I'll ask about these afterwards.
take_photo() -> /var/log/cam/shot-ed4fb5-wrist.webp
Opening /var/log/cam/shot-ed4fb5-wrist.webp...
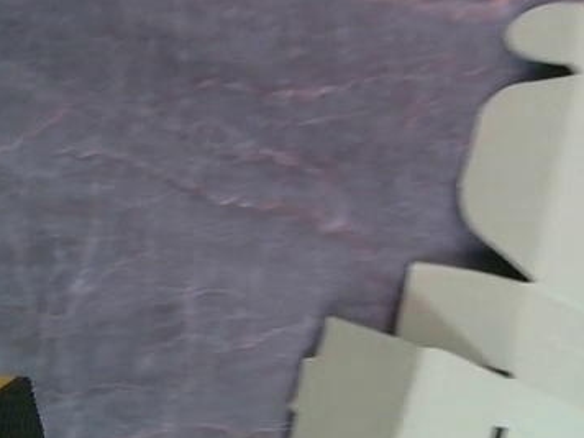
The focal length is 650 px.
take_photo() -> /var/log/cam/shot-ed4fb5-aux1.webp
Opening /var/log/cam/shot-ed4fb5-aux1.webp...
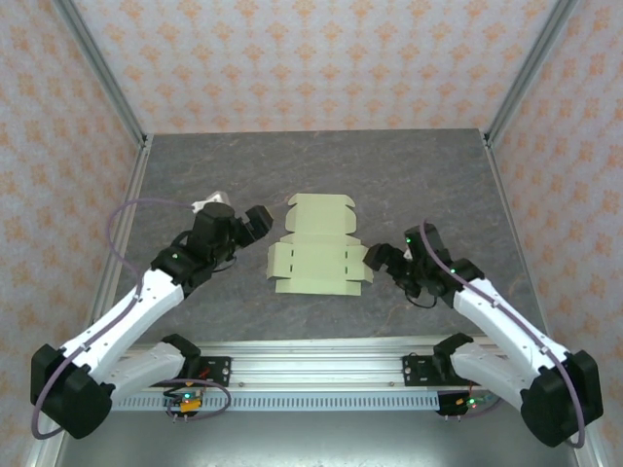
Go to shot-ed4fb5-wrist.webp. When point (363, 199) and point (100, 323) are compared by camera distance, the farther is point (363, 199).
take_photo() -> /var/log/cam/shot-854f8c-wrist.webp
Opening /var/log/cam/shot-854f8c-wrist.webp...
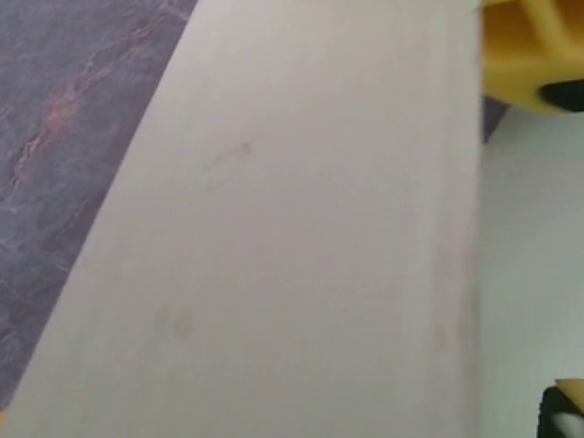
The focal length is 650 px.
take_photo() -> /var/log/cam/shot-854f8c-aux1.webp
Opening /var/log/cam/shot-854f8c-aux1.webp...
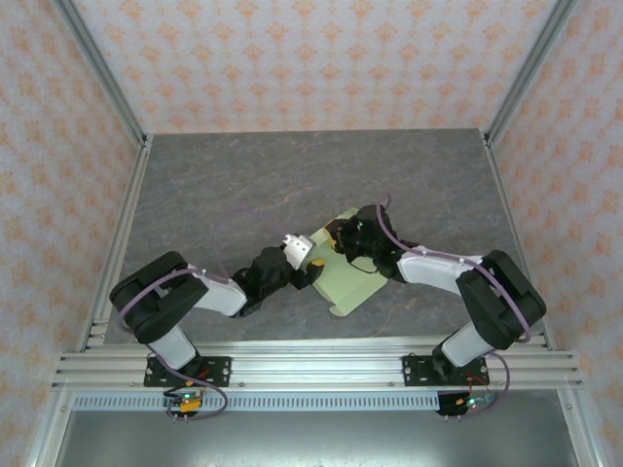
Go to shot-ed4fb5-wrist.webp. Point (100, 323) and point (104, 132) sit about 63 millimeters from each other.
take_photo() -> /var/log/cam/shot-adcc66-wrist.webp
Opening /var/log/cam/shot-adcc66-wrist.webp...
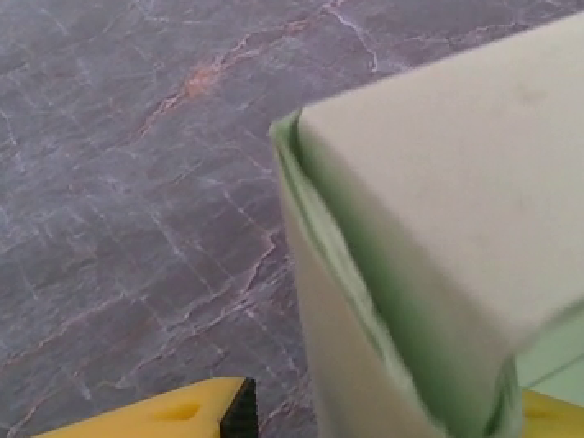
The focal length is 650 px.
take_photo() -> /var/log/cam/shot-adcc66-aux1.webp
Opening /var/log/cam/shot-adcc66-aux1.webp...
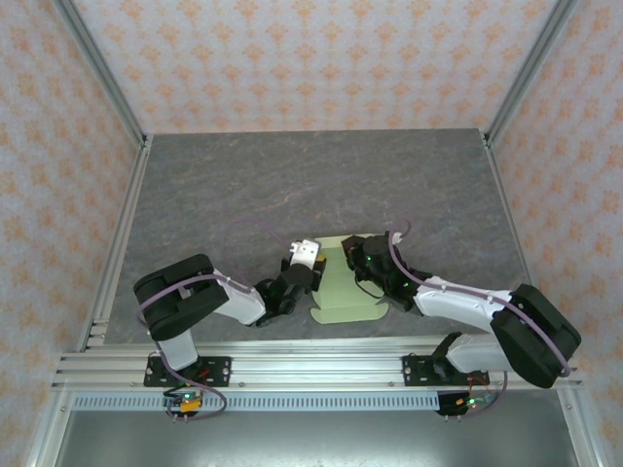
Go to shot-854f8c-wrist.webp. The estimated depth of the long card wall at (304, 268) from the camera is 60 millimeters.
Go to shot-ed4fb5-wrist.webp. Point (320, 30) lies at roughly 254 millimeters from the camera.
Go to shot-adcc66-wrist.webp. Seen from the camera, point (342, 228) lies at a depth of 67 millimeters.
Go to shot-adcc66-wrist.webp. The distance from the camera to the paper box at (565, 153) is 60 millimeters.
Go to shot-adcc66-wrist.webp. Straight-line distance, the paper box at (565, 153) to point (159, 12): 220 millimeters.
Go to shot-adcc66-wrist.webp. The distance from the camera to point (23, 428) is 154 millimeters.
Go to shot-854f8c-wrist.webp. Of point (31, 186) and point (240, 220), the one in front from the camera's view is point (240, 220).
